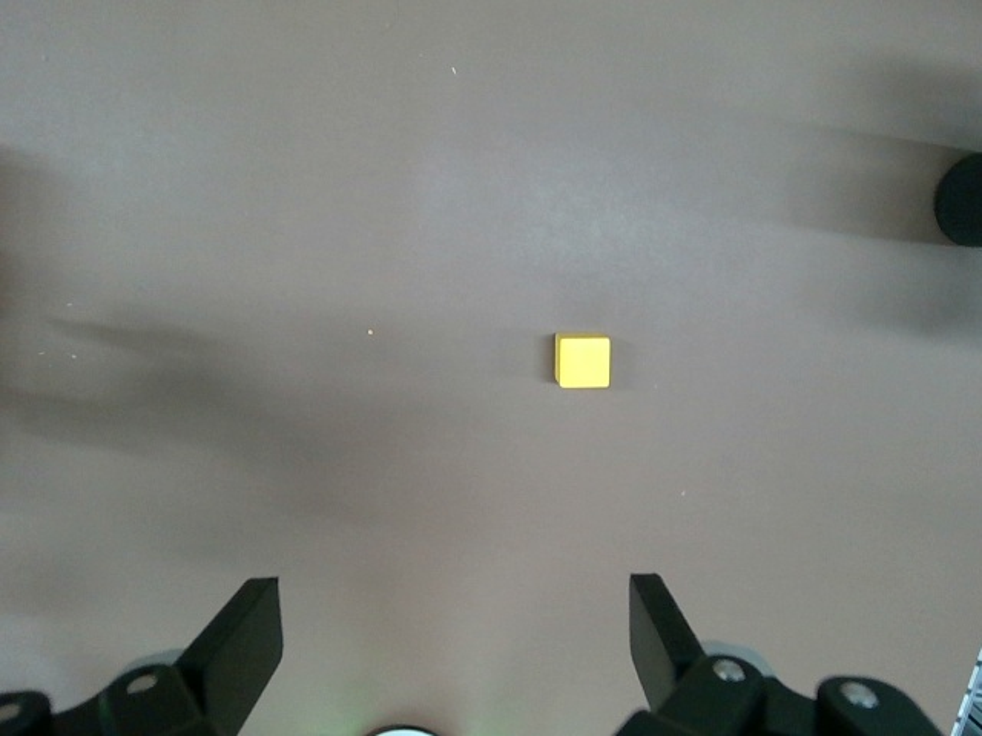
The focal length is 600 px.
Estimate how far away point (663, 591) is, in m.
0.140
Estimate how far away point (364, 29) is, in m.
0.567
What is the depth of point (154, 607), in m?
0.681
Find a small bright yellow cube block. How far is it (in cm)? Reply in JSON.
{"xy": [580, 351], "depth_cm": 58.4}
